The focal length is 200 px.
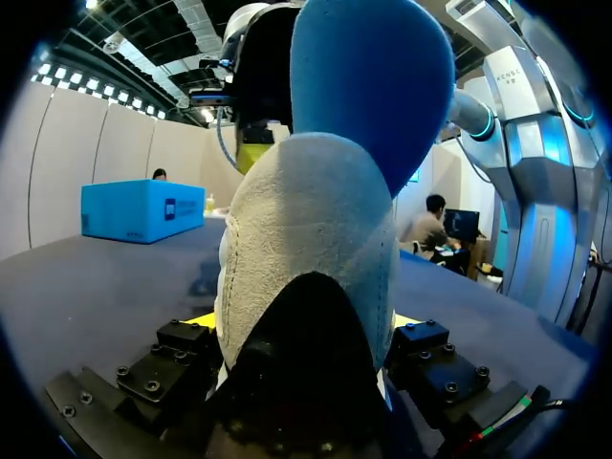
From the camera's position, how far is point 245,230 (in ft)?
0.204

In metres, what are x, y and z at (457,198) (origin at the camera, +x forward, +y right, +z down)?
(2.352, 2.279, -0.534)

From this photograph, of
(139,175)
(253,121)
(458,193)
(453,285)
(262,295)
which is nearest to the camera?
(262,295)

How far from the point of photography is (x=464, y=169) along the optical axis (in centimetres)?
227.7

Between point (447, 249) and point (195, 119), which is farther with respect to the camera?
point (195, 119)

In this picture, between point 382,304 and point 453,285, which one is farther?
point 453,285

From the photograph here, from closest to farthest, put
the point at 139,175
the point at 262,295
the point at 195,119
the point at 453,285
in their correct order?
the point at 262,295 < the point at 453,285 < the point at 139,175 < the point at 195,119

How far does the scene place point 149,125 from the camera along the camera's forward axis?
163.5cm

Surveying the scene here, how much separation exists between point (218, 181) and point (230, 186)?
0.688ft

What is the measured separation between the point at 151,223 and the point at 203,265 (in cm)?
20.6

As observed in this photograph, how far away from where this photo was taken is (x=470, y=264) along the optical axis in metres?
1.831

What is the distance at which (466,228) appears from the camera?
182.2 centimetres

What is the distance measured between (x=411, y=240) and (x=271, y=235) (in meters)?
2.006

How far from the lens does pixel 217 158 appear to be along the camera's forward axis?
94.71 inches

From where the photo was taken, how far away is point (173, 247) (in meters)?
0.356

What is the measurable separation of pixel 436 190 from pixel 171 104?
6.196 metres

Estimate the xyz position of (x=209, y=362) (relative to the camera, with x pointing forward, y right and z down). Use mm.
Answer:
(63, -38, 52)

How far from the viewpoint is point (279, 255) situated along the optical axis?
0.194ft

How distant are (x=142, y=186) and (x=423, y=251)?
2023mm

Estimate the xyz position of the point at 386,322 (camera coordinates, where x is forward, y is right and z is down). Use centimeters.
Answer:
(6.1, 2.8, 3.0)

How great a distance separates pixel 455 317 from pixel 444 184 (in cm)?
280.1

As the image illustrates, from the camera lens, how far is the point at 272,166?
6.2 centimetres

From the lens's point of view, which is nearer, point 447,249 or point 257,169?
point 257,169
